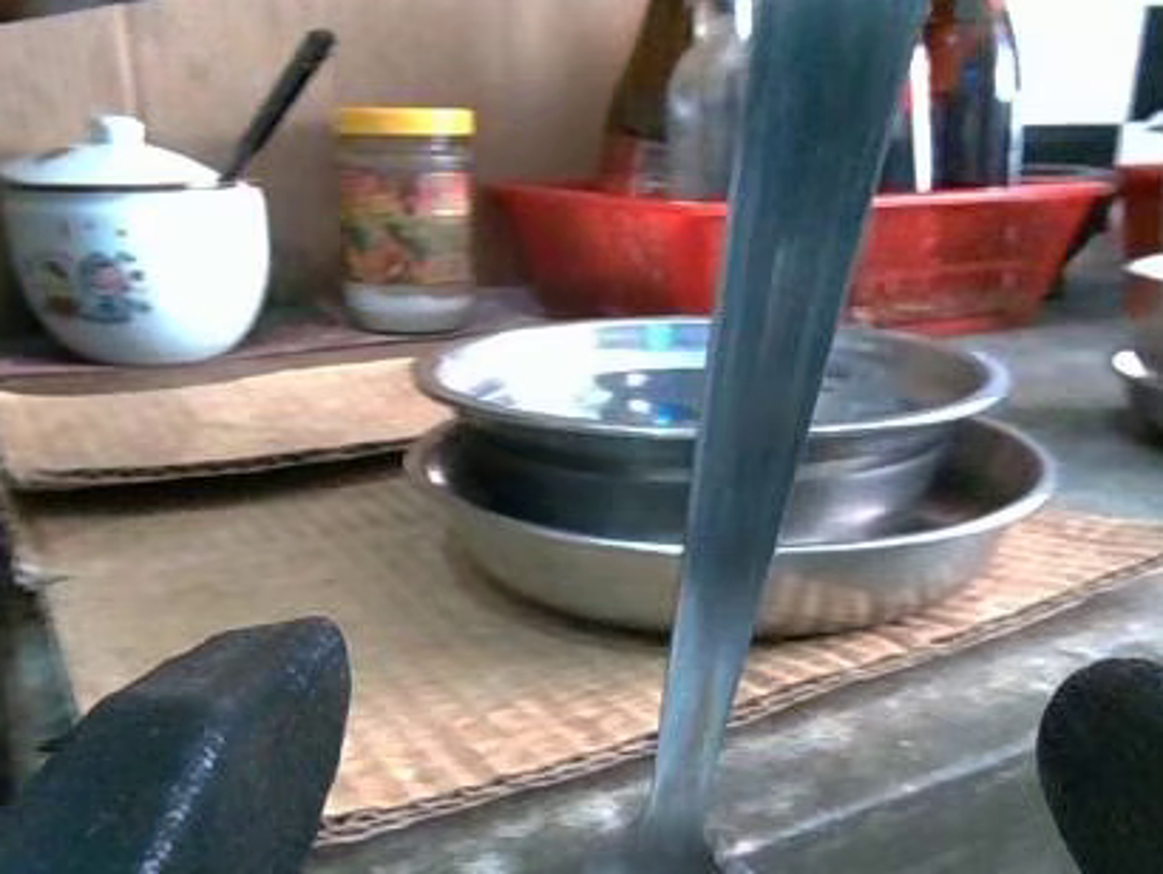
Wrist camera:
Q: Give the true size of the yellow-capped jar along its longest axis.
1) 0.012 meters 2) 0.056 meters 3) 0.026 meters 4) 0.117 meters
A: 4)
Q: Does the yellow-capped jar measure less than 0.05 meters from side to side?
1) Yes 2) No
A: 2)
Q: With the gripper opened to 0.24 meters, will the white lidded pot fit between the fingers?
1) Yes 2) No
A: 1)
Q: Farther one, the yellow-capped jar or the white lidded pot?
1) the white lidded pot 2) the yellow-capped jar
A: 2)
